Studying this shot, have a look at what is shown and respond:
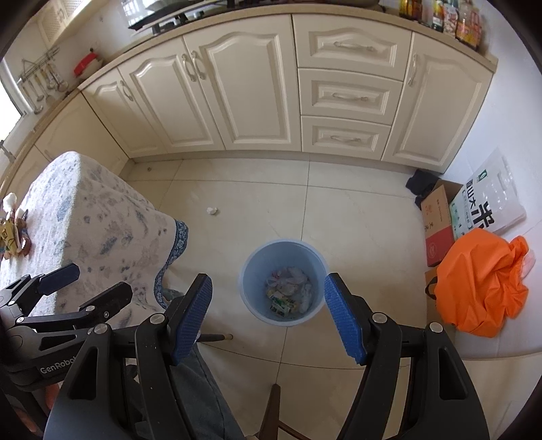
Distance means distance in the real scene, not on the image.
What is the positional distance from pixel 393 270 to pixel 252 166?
2.760 feet

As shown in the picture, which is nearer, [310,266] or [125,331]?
[125,331]

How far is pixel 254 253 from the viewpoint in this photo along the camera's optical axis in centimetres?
57.4

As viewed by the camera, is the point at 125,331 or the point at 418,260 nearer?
the point at 125,331

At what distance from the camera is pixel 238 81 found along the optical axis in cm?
67.4

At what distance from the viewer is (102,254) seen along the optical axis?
20.7cm

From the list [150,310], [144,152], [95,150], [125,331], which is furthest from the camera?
[144,152]

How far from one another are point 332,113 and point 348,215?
0.440m

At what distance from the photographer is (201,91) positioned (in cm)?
73.1

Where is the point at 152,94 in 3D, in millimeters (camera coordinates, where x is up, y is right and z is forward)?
(603, -536, 744)

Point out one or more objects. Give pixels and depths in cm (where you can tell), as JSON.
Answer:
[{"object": "blue-flowered cloth", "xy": [95, 217], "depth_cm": 20.6}, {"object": "small crumpled white scrap", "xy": [212, 211], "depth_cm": 96.7}, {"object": "orange bag", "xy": [481, 281]}, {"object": "light blue trash bin", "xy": [284, 281], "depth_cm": 74.2}, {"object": "white rice bag", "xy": [488, 203]}]

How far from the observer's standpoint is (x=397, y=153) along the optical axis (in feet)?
2.655

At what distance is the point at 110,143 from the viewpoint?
102.3cm

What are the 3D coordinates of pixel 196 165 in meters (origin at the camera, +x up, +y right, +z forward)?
(0.334, -0.408, 1.150)

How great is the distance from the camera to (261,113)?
80.7cm

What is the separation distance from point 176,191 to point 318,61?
0.944 m

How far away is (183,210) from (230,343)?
0.672m

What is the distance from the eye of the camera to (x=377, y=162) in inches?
36.22
